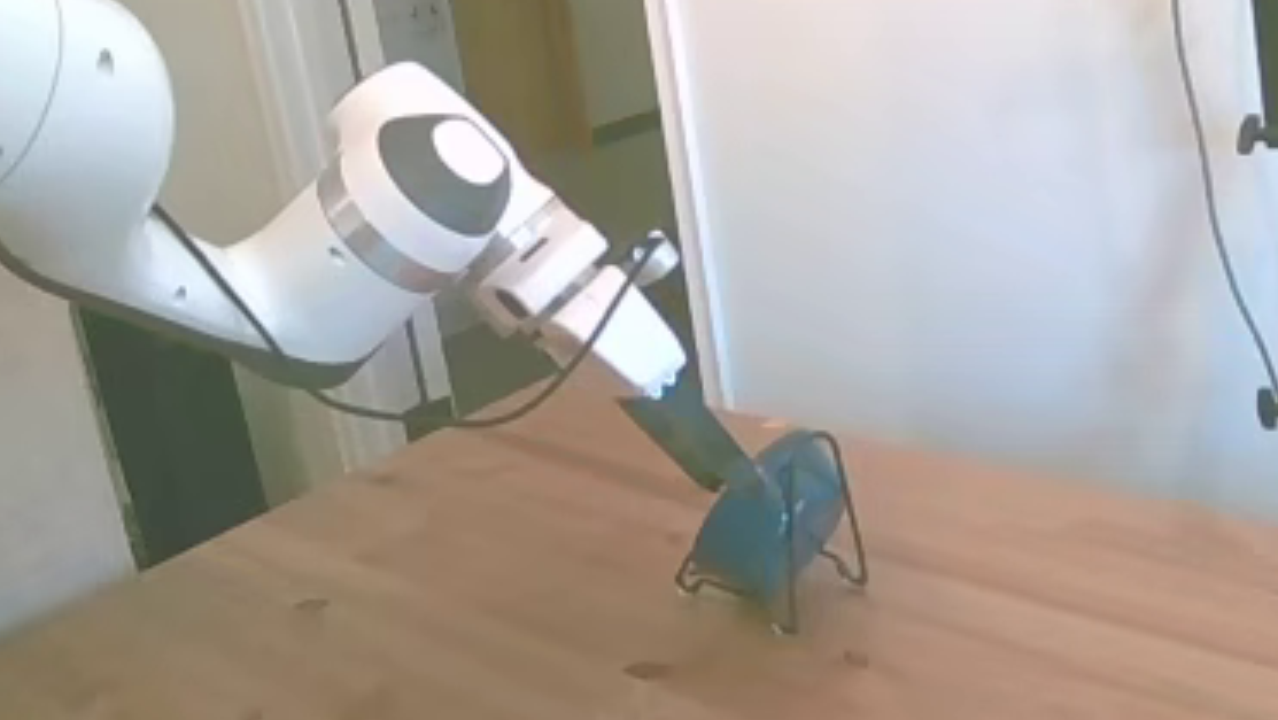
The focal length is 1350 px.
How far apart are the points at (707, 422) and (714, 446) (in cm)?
1.6
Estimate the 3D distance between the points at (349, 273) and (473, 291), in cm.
11.2
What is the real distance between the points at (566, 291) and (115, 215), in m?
0.27
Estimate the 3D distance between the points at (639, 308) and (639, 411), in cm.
15.4
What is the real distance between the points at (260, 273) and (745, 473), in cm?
31.6
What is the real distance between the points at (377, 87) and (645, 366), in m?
0.24
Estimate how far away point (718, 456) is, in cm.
84.8
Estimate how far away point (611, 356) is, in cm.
79.0
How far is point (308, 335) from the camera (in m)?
0.77
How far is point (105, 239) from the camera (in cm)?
61.5
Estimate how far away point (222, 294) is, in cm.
73.0
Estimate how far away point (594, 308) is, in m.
0.79
